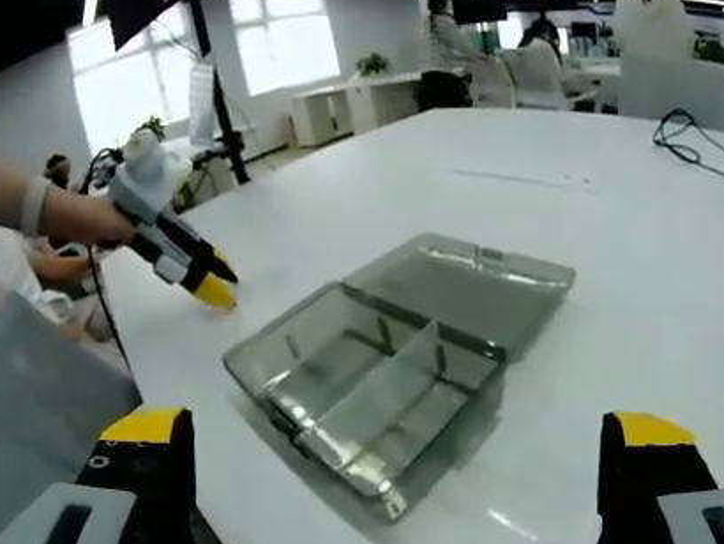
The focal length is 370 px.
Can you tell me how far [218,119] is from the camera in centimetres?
96.8

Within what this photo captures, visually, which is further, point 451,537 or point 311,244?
point 311,244

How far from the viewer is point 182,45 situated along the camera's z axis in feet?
11.888

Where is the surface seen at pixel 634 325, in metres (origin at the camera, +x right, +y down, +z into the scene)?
(0.211, 0.046, 0.234)

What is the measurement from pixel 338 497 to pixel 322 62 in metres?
5.677

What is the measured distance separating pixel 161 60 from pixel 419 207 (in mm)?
4731

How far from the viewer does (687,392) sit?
168 millimetres

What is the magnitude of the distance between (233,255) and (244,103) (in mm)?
4673

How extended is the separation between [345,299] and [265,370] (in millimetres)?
87

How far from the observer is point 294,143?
4.990 meters

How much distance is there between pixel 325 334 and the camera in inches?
12.27

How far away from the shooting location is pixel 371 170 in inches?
28.51

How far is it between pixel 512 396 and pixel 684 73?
43.08 inches

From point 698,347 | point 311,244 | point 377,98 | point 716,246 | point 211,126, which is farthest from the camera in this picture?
point 377,98

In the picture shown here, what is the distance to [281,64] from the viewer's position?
14.868 feet

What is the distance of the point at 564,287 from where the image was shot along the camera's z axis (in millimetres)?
259

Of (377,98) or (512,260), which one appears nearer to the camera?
(512,260)

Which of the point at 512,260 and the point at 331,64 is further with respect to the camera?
the point at 331,64

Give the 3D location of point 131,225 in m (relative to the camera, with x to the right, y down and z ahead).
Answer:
(-0.231, -0.043, 0.321)

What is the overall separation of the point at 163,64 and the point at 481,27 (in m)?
3.727

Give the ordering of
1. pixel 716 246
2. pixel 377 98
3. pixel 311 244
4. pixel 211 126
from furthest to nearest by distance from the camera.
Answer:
pixel 377 98
pixel 211 126
pixel 311 244
pixel 716 246

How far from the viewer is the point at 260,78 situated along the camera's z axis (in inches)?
174.56

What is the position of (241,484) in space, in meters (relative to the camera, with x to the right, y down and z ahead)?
(-0.082, 0.139, 0.208)
